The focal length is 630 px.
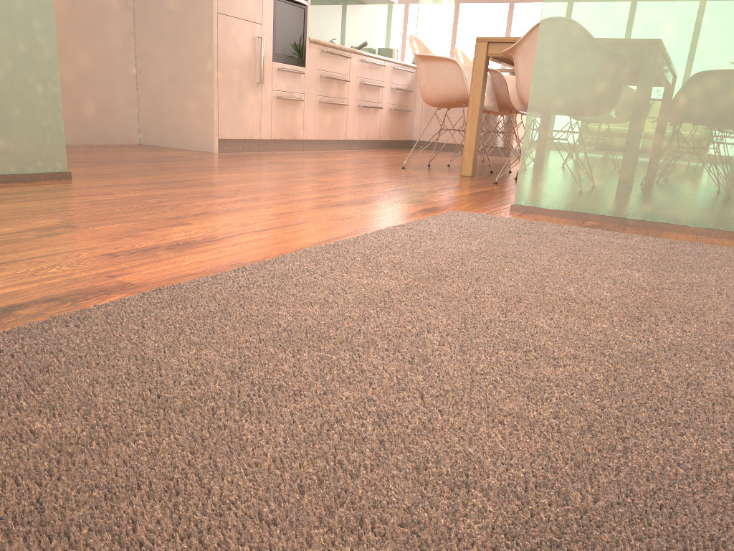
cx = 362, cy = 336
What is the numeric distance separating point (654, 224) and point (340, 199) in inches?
46.3

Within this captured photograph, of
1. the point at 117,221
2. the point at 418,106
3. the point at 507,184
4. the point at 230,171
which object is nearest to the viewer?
the point at 117,221

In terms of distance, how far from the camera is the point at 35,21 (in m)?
2.27

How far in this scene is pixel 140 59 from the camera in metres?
4.58

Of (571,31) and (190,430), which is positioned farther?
(571,31)

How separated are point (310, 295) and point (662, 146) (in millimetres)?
1726

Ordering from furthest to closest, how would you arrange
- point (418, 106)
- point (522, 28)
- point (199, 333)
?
point (522, 28), point (418, 106), point (199, 333)

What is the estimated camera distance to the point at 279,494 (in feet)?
1.70

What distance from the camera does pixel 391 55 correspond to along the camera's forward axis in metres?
7.51

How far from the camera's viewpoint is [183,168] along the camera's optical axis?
323 cm

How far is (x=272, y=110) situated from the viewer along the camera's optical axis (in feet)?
16.3

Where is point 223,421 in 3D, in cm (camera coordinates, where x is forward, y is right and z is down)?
(62, -14, 8)

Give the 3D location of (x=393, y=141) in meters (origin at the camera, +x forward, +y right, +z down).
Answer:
(7.01, 0.34, -2.16)

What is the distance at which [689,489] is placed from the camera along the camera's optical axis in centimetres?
56

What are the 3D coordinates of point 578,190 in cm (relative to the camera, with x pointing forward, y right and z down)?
(239, 82, -55)

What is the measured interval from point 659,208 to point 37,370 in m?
2.18

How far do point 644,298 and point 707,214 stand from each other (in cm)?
126

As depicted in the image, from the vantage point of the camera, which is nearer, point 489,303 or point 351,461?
point 351,461

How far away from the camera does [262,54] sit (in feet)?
15.3

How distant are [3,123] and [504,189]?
234 cm

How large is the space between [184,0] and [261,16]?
59 cm

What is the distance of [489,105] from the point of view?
4350 mm

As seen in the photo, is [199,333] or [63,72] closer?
[199,333]
